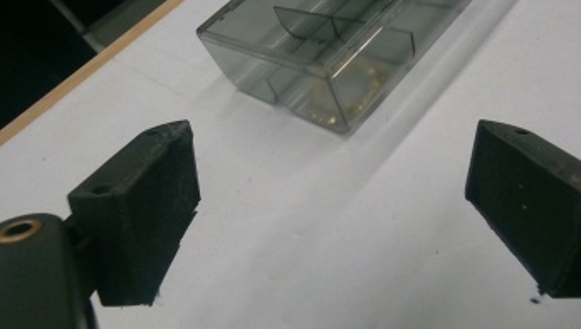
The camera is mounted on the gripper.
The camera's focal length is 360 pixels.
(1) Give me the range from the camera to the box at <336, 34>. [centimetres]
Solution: Close to 23.8 cm.
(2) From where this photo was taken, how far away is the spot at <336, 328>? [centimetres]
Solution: About 14.1 cm.
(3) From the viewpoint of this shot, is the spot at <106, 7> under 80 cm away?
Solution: no
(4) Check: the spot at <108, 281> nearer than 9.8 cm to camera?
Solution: yes
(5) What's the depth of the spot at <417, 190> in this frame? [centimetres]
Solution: Estimated at 16.3 cm.
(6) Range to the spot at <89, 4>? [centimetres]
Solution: 144.6 cm or so.
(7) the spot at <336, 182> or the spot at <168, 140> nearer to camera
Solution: The spot at <168, 140> is closest.
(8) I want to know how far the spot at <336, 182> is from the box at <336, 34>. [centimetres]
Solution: About 10.9 cm apart.
